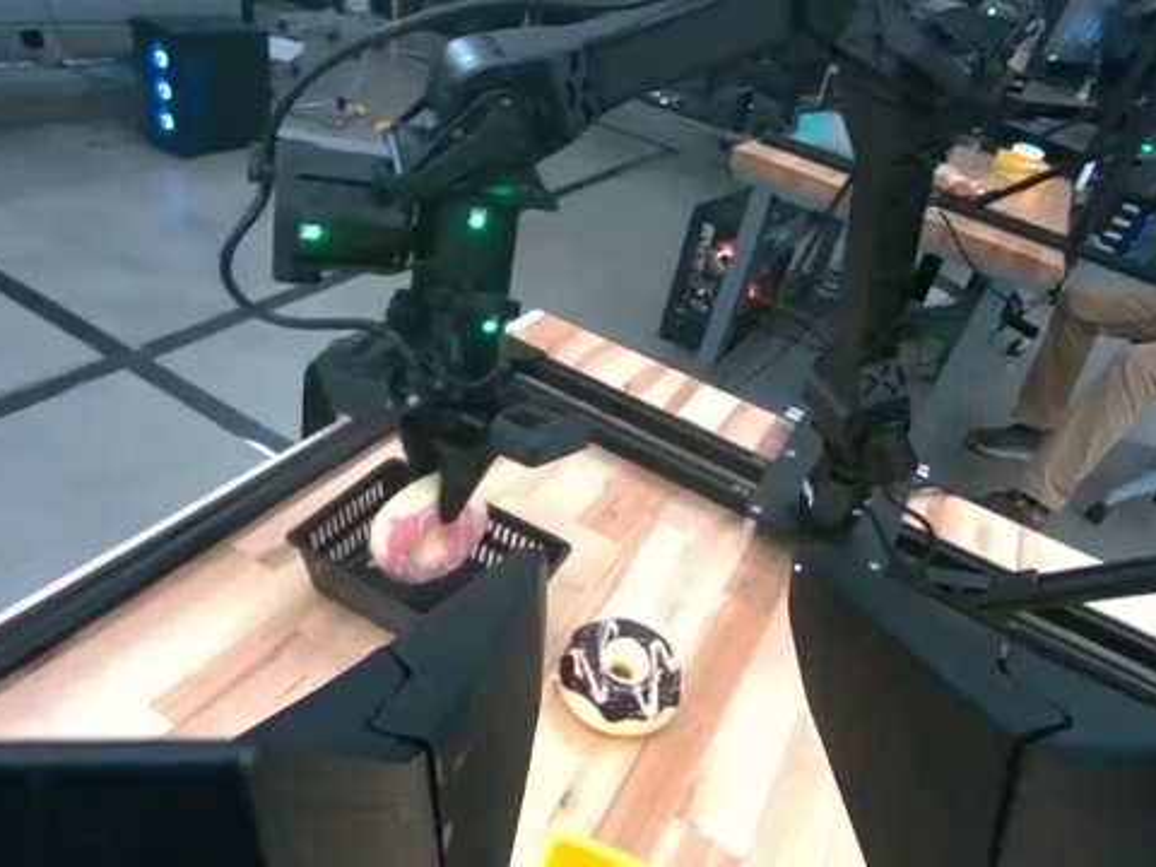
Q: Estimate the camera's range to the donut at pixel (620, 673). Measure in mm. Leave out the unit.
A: 500
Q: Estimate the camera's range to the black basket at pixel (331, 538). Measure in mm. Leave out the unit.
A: 536
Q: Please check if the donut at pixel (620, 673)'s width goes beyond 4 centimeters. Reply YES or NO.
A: YES
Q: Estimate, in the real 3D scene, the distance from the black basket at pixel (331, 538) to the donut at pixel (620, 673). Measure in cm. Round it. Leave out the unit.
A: 22
